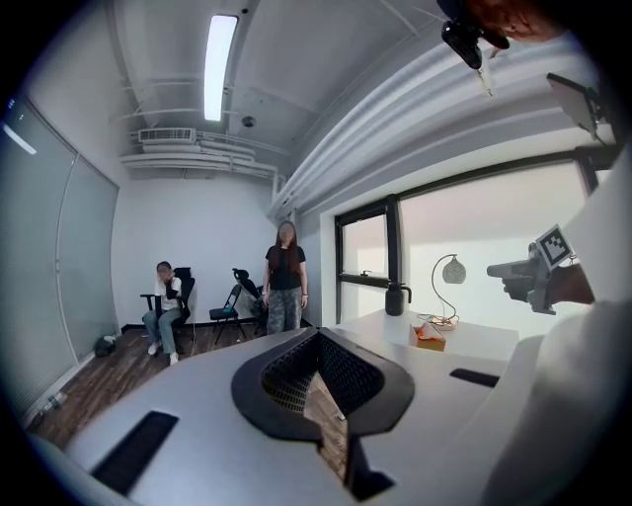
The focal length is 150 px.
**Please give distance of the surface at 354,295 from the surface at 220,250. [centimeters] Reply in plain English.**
Going straight from the surface at 354,295 to the surface at 220,250 covers 222 cm.

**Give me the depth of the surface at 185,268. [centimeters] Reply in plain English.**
The surface at 185,268 lies at roughly 190 cm from the camera.

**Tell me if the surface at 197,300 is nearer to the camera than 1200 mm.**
no

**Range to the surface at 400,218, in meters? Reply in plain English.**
From where the picture was taken, the surface at 400,218 is about 1.35 m away.

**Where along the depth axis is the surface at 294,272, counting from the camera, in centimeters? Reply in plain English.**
The surface at 294,272 has a depth from the camera of 154 cm.

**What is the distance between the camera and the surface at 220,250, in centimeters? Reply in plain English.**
From the lens, the surface at 220,250 is about 227 cm away.

